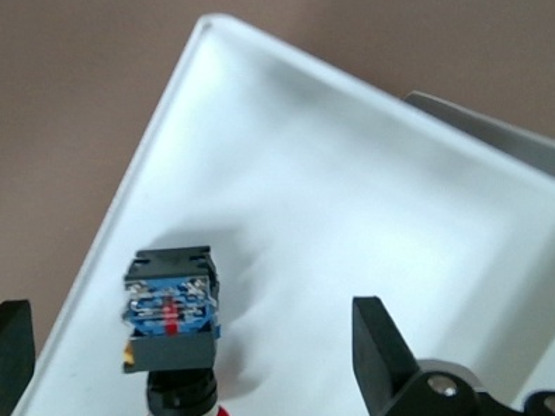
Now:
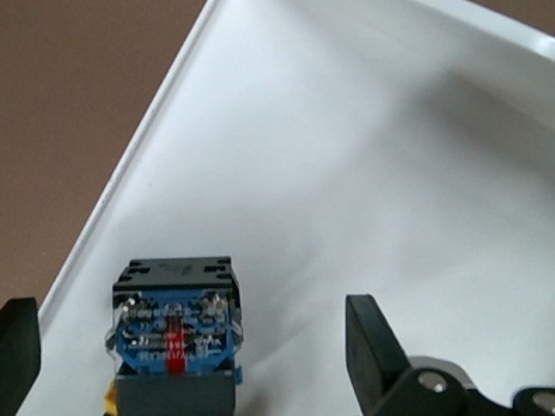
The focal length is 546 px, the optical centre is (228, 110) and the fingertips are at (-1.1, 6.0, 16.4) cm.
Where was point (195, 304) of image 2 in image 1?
[182, 287]
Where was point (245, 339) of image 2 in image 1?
[222, 306]
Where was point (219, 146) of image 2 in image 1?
[197, 162]
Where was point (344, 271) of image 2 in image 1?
[299, 250]
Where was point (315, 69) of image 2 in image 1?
[268, 101]
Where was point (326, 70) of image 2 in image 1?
[277, 102]
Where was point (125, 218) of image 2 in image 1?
[131, 221]
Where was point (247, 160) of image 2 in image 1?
[219, 172]
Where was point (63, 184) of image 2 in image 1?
[76, 172]
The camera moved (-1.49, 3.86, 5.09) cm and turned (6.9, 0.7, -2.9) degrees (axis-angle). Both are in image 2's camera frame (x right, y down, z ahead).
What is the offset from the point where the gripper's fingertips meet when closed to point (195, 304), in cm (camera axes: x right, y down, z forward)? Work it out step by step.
In image 1: (182, 287)
Lens distortion: small
Corrected for the turn = (182, 287) rotated by (-6.9, -0.7, 2.9) degrees = (162, 360)
Disparity in y = 360 - 304 = 56 px
Pixels from centre = 360 - 110 = 250 px
Depth = (focal length * move down - pixels from centre * move ahead) / disparity = (546 * 3.86 - 250 * 5.09) / 56 = (2107.56 - 1272.5) / 56 = 835.06 / 56 = 14.9 cm
Right of the camera = (x - centre x) * depth / focal length = (195 - 228) * 14.9 / 546 = -0.9 cm
Down from the camera = (y - centre y) * depth / focal length = (304 - 110) * 14.9 / 546 = 5.3 cm
From the fingertips = (right, down, depth) - fingertips = (-0.9, 5.3, 14.9) - (-1.1, 6.0, 16.4) = (0.2, -0.7, -1.5) cm
Between the fingers? yes
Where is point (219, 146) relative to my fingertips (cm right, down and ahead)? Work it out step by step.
In image 1: (197, 162)
Lens distortion: small
Corrected for the turn = (197, 162) rotated by (-6.9, -0.7, 2.9) degrees = (185, 228)
Disparity in y = 228 - 146 = 82 px
Pixels from centre = 228 - 110 = 118 px
Depth = (focal length * move down - pixels from centre * move ahead) / disparity = (546 * 3.86 - 118 * 5.09) / 82 = (2107.56 - 600.62) / 82 = 1506.94 / 82 = 18.4 cm
Right of the camera = (x - centre x) * depth / focal length = (219 - 228) * 18.4 / 546 = -0.3 cm
Down from the camera = (y - centre y) * depth / focal length = (146 - 110) * 18.4 / 546 = 1.2 cm
From the fingertips = (right, down, depth) - fingertips = (-0.3, 1.2, 18.4) - (-1.1, 6.0, 16.4) = (0.8, -4.8, 2.0) cm
Between the fingers? no
